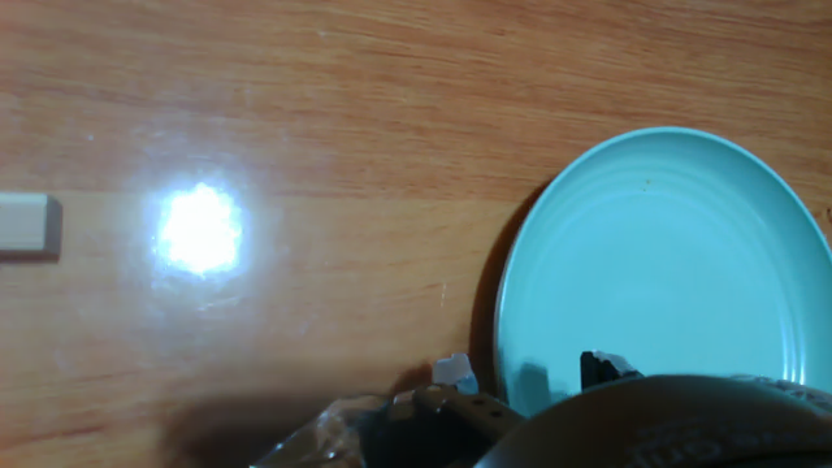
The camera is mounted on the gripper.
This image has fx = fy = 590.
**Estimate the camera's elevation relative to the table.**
It's 23.6 cm up.

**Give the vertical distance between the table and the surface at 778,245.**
Its height is 1.7 cm.

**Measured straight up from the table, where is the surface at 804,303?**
It's 1.7 cm up.

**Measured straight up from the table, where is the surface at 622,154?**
It's 1.9 cm up.

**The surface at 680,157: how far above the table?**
It's 1.8 cm up.

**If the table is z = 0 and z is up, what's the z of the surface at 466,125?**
It's 0.0 cm up.

